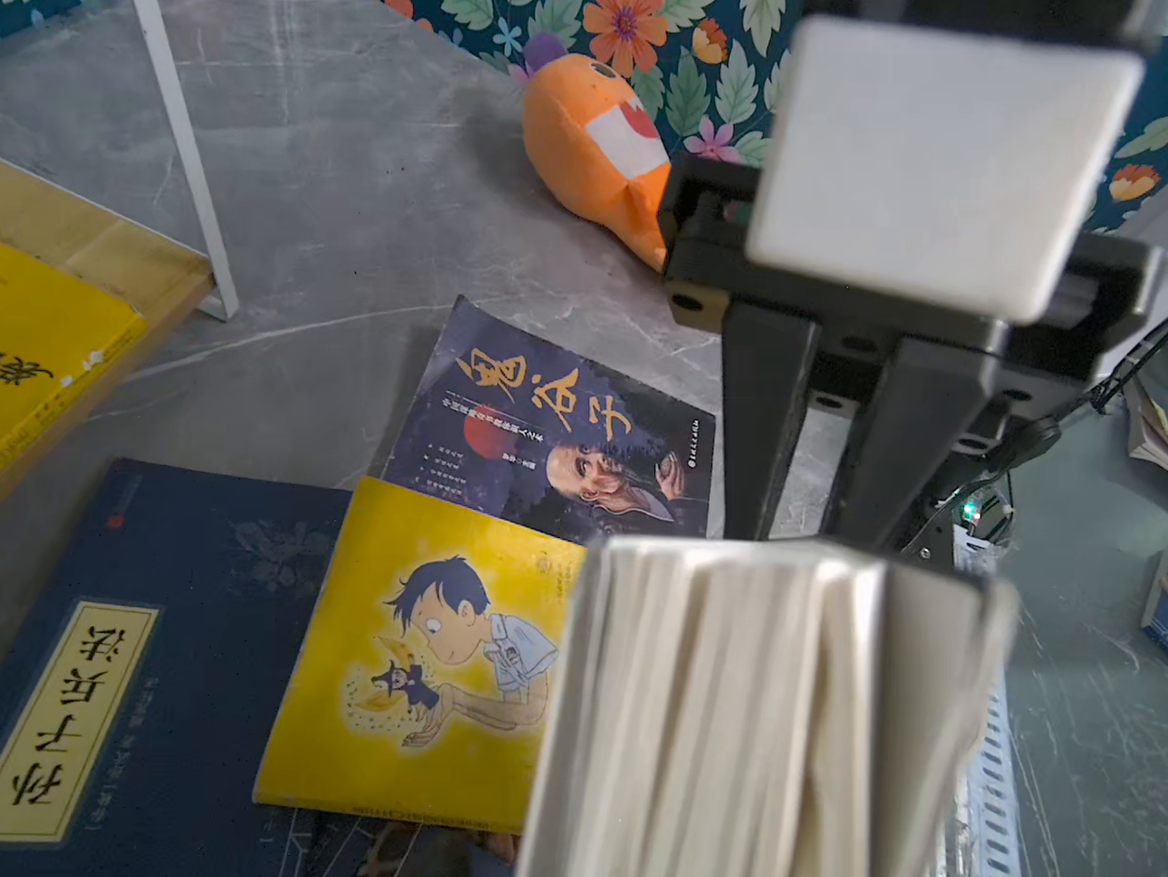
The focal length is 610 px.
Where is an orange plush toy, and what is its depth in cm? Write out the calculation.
Pixel: (593, 142)
Opposite edges: (546, 184), (650, 119)
Apparent size = √((650 − 546)² + (184 − 119)²) = 123 px
True size ≈ 9.9 cm
Distance = focal length × true size / apparent size = 610 × 9.9 / 123 = 49.1 cm
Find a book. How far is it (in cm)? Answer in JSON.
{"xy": [91, 789], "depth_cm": 23.9}
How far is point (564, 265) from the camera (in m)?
0.522
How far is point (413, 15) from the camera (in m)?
0.669
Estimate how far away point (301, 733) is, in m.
0.255
